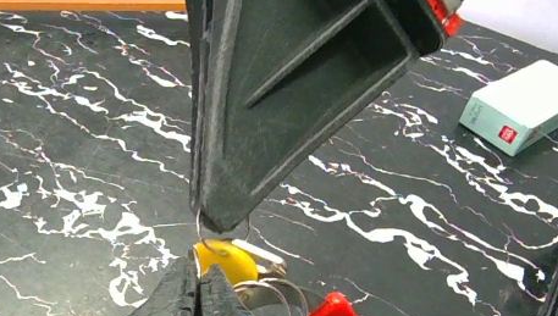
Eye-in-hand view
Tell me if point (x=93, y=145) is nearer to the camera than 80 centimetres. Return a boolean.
true
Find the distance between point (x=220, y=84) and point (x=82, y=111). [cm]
approximately 30.8 centimetres
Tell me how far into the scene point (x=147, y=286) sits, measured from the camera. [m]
approximately 0.307 metres
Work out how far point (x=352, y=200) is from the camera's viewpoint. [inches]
approximately 15.6 inches
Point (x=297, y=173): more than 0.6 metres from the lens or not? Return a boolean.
false
